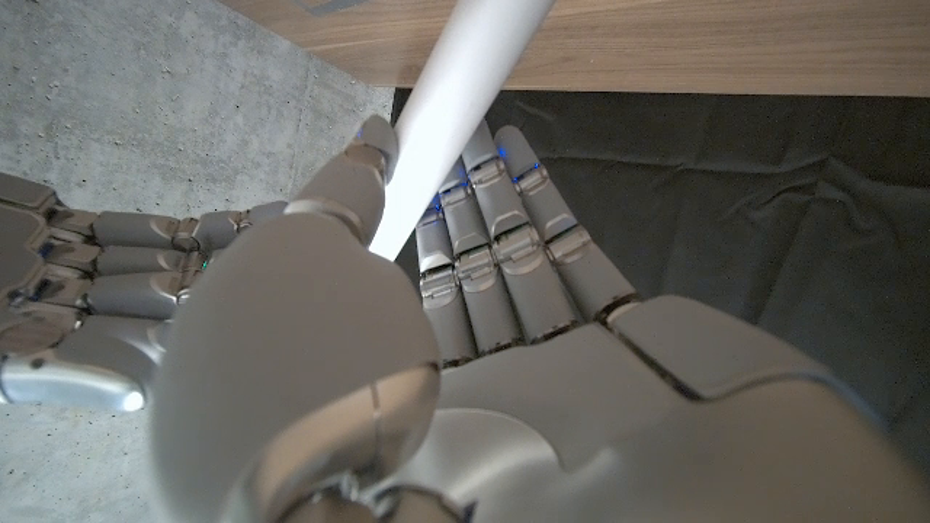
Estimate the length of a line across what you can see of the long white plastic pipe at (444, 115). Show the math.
Actual size ≈ 2.3 cm
Edges: (412, 95), (472, 132)
Apparent size = √((472 - 412)² + (132 - 95)²) = 70 px
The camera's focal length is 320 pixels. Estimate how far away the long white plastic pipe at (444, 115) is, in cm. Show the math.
Depth = focal length × actual size / apparent size = 320 × 2.3 / 70 = 10.5 cm
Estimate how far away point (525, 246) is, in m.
0.11
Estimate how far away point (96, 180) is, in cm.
54.7
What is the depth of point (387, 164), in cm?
11.1
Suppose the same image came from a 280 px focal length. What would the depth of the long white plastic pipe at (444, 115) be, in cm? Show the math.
Depth = focal length × actual size / apparent size = 280 × 2.3 / 70 = 9.2 cm
